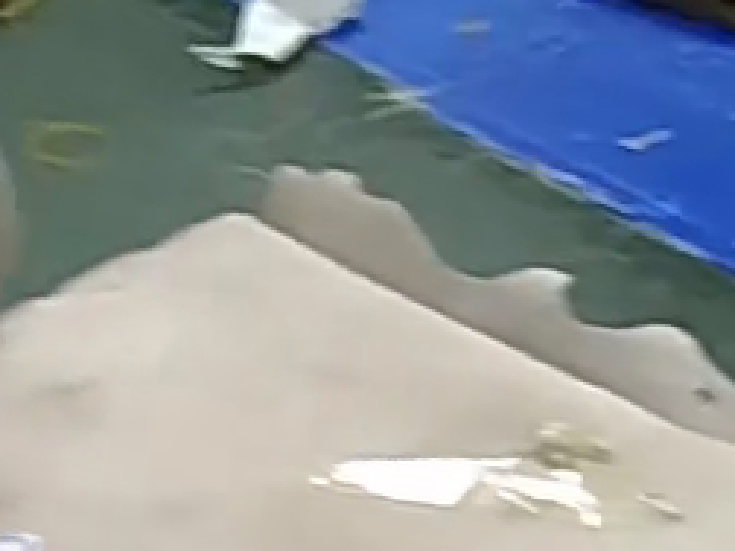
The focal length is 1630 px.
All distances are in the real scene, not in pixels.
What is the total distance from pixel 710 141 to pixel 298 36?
0.775ft

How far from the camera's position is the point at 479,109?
884mm

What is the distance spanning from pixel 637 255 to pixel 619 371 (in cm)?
21.5

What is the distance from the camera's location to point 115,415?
518 mm

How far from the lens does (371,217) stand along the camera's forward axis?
2.010ft

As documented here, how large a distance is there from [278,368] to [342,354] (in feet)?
0.073

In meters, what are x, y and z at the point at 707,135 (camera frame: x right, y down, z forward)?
(0.178, -0.073, 0.866)

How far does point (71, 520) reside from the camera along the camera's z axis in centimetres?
47.7

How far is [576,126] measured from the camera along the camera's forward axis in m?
0.869

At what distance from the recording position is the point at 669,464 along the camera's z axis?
49.8 cm

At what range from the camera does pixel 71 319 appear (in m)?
0.558

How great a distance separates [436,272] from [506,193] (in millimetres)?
218

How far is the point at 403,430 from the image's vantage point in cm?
51.8

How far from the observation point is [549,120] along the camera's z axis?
874 millimetres

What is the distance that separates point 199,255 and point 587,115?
1.126ft

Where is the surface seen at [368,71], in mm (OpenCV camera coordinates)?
(0, -113, 914)

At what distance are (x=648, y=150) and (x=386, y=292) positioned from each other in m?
0.318

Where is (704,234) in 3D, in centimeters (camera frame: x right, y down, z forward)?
(15.8, -1.9, 77.7)
